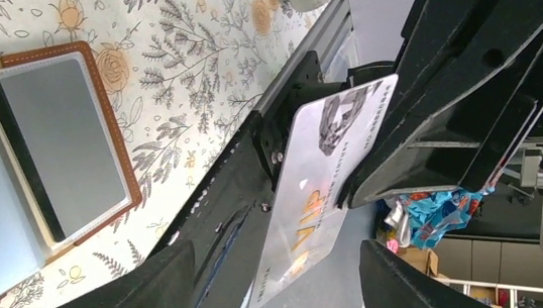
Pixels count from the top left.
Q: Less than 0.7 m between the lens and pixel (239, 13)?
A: Yes
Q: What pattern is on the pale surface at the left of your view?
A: It has a print of grey leafy sprigs and peach-coloured flowers.
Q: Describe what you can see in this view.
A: A white card with a picture and orange markings stands tilted beside some black mechanical parts. On the left, a flat item with a grey panel and a brown stitched edge lies on a pale surface printed with flowers and leaves. In the background on the right there is a crumpled blue item among some clutter.
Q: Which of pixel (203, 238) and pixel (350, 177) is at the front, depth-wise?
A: Pixel (350, 177)
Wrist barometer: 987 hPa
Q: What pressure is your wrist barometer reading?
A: 987 hPa
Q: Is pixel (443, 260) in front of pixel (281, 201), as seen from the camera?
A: No
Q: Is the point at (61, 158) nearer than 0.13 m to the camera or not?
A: No
